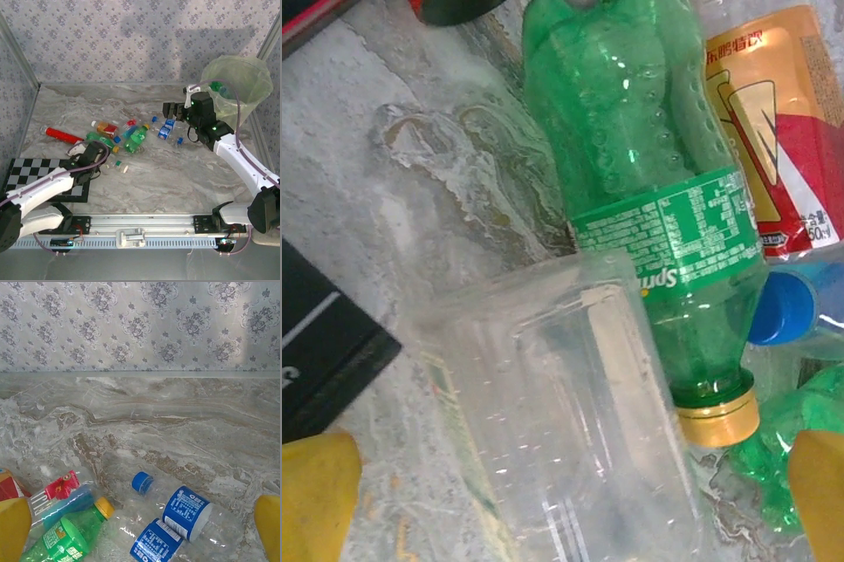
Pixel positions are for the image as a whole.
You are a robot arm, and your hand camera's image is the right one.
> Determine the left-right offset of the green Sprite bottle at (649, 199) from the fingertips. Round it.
Right 1 inch.
